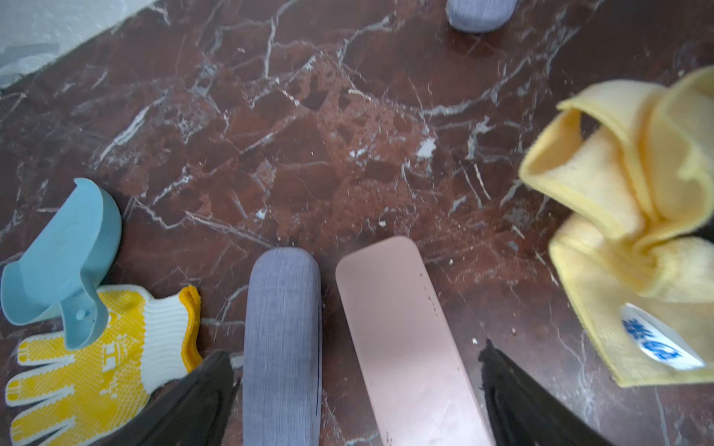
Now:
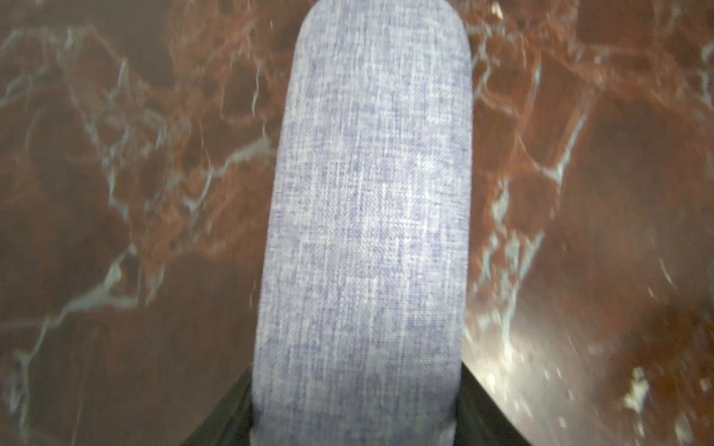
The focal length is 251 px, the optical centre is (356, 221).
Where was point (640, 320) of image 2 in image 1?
[626, 69]
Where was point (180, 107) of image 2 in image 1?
out of view
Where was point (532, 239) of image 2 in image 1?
[574, 29]
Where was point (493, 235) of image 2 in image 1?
[554, 26]
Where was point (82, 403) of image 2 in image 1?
[362, 58]
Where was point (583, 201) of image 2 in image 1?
[607, 18]
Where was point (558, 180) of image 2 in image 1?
[596, 8]
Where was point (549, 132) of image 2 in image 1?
out of view
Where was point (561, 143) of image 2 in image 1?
out of view
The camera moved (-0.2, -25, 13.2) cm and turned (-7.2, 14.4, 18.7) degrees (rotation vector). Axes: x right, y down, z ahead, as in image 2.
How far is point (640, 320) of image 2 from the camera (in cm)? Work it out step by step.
Match in image 1: (626, 69)
Lens distortion: small, but non-square pixels can throw off triangulation
Estimated depth ≈ 10.7 cm
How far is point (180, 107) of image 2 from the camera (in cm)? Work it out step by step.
Match in image 1: out of view, so can't triangulate
Estimated depth ≈ 11.1 cm
